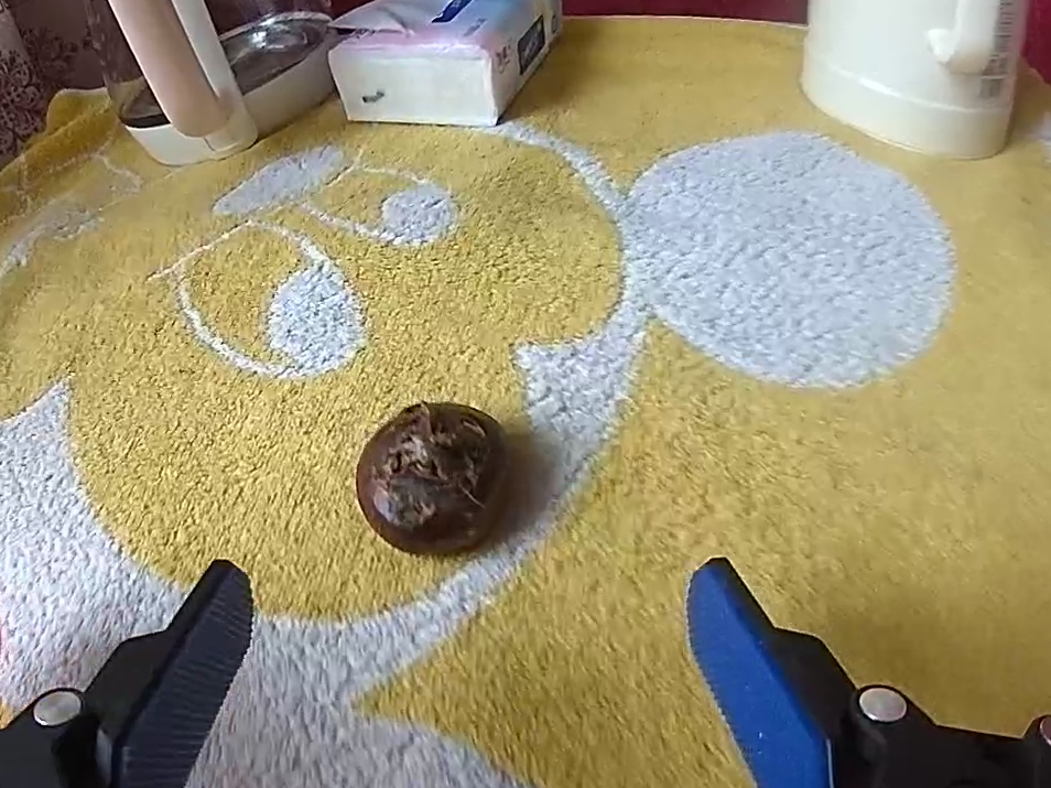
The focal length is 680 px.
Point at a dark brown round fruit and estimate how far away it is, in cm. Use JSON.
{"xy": [434, 478], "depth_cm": 16.5}
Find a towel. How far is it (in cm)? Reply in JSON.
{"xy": [858, 498], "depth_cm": 15.9}
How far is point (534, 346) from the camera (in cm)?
21.7
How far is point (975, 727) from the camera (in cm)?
11.0
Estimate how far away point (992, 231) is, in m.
0.212
